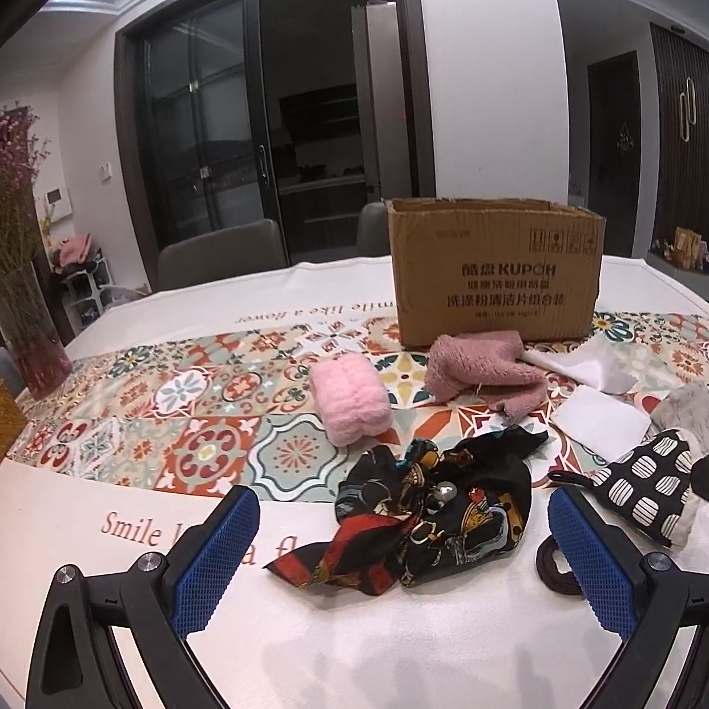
grip width for the pink soft cloth at (351, 395) = 5 centimeters
shallower of the cardboard box at (507, 264) and the white cloth at (593, 418) = the white cloth
